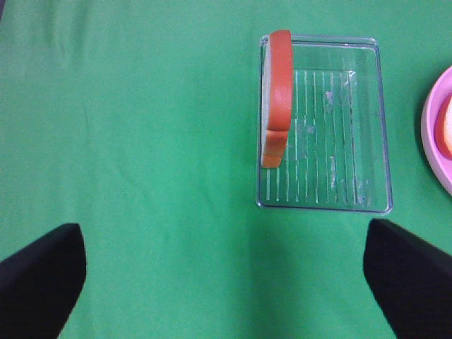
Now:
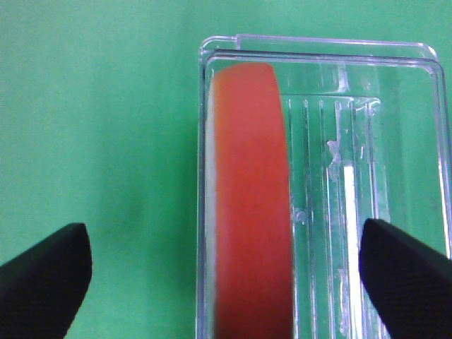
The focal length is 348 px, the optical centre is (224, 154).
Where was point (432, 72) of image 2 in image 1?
[375, 51]
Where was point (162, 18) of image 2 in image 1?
[238, 31]
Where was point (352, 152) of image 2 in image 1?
[339, 99]
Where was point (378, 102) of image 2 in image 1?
[355, 73]
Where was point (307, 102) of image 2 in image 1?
[315, 72]
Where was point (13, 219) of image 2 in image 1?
[166, 122]
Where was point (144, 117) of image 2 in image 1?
[228, 78]
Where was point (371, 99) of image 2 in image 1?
[351, 72]
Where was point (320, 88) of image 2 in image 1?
[322, 65]
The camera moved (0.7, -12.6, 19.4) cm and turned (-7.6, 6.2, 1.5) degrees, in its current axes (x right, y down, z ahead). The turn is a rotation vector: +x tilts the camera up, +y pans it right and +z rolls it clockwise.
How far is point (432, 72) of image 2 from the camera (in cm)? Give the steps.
Match in image 1: (375, 51)
Lens distortion: small
With the camera's turn undone = (375, 51) rotated by (7.6, -6.2, -1.5) degrees = (335, 0)
Shift in x = 335 − 432 = -97 px
Pixels from centre = 335 − 224 = 111 px
Depth = (focal length × move right − pixels from centre × move ahead) / shift = (348 × 0.7 − 111 × 19.4) / (-97) = (243.6 − 2153.4) / (-97) = -1909.8 / (-97) = 19.7 cm
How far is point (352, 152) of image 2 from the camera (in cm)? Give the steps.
Match in image 1: (339, 99)
Lens distortion: small
With the camera's turn undone = (339, 99) rotated by (7.6, -6.2, -1.5) degrees = (299, 50)
Shift in y = 50 − 152 = -102 px
Pixels from centre = 50 − 154 = -104 px
Depth = (focal length × move down − pixels from centre × move ahead) / shift = (348 × (-12.6) − (-104) × 19.4) / (-102) = (-4384.8 − (-2017.6)) / (-102) = -2367.2 / (-102) = 23.2 cm
